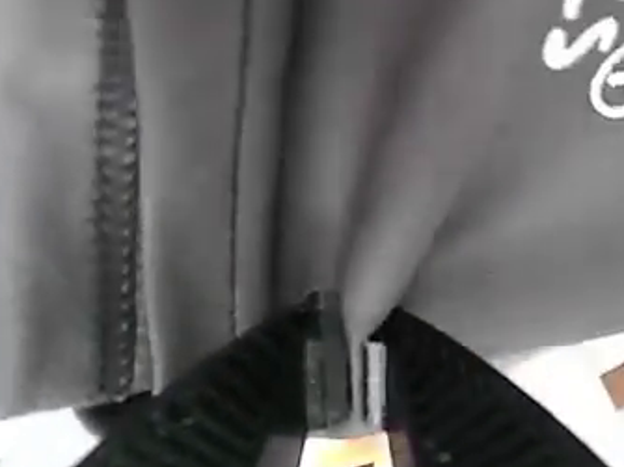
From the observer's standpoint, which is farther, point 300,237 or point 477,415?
point 300,237

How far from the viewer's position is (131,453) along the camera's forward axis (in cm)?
9.6

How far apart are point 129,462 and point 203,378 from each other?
16mm

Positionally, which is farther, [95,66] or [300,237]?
[300,237]

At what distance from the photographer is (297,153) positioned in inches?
4.55

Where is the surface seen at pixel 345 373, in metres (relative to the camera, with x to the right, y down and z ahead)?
(0.005, 0.020, 0.122)

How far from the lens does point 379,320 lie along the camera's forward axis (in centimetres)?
12.9

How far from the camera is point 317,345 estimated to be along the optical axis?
0.119 metres

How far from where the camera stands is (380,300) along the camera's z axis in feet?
0.424

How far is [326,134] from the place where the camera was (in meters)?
0.112

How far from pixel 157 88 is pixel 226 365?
0.120ft

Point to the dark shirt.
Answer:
(461, 0)

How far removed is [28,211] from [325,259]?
41 mm

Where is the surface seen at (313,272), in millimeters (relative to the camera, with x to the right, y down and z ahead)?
(0, 6, 130)

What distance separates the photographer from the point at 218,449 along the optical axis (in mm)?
98

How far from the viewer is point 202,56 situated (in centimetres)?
9.7

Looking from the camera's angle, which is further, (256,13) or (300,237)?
(300,237)
